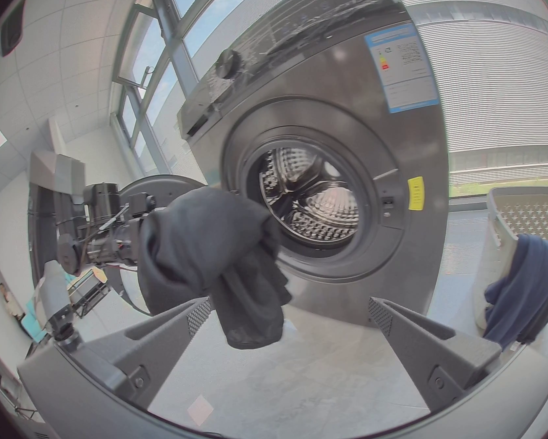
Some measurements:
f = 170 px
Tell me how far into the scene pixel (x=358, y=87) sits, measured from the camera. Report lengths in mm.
172

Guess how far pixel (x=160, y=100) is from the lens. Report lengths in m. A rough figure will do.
1.65

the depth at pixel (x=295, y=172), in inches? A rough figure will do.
26

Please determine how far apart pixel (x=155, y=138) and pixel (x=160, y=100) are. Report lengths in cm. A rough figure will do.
70

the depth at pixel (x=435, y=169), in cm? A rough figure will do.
17

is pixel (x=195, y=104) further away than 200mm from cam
Yes.

